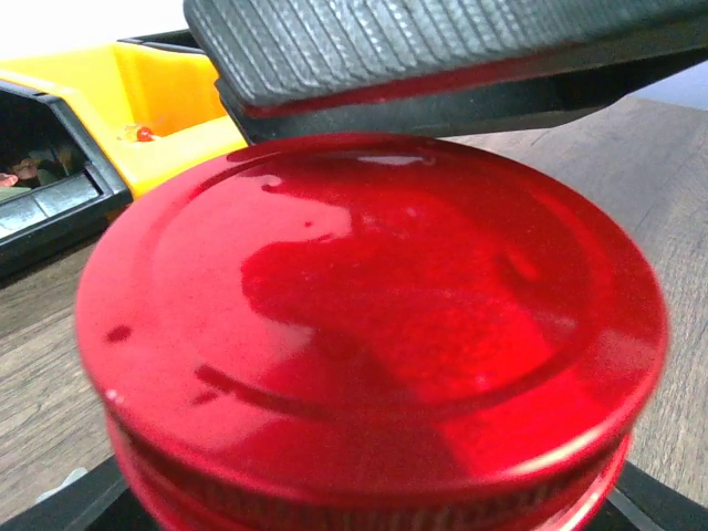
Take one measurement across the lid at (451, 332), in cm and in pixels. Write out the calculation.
Physical size ≈ 6.1 cm
Edges: (75, 332), (668, 332)
Size in pixels = 668 − 75 = 593 px
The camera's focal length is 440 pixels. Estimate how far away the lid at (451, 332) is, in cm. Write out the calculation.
Distance = focal length × physical size ÷ size in pixels = 440 × 6.1 ÷ 593 = 4.5 cm
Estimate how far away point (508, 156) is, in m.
0.382
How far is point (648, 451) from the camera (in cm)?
16.3
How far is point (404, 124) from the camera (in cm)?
8.7
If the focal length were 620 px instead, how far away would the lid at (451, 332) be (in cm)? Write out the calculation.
Distance = focal length × physical size ÷ size in pixels = 620 × 6.1 ÷ 593 = 6.4 cm
